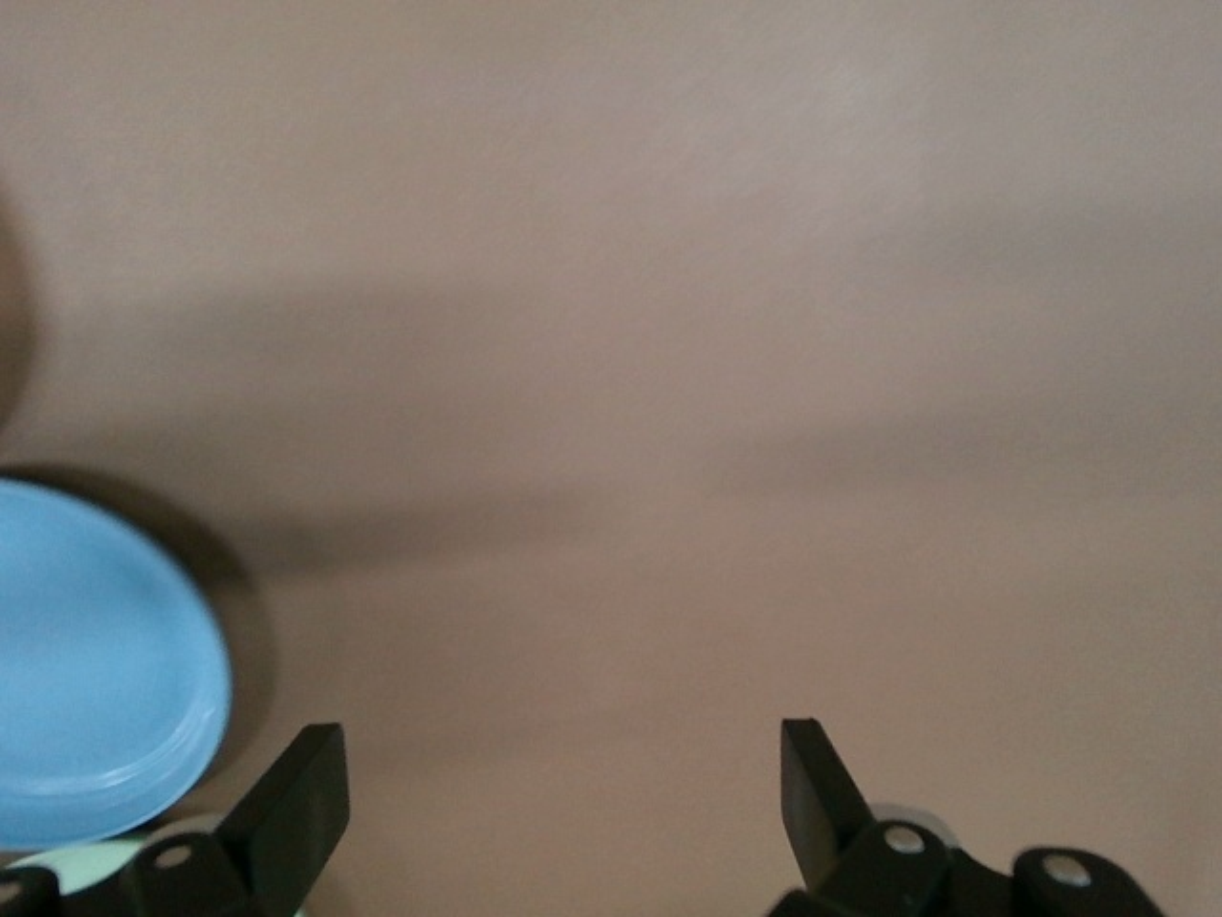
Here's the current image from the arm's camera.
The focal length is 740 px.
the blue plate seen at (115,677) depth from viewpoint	370 mm.
